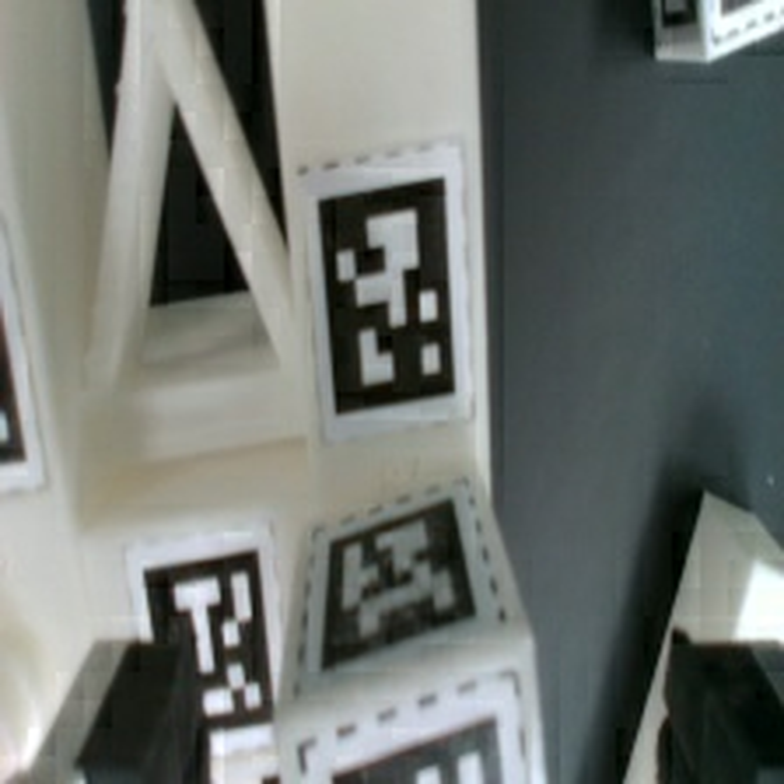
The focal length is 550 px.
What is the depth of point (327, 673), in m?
0.07
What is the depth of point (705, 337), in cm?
19.9
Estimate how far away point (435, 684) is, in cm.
7.2
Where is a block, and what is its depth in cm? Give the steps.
Pixel: (411, 656)
Endpoints: (292, 631), (530, 631)
Size in the image = 530 - 292 = 238 px
Actual size: about 3.5 cm
Distance from the camera = focal length * actual size / size in the image = 550 * 3.5 / 238 = 8.1 cm
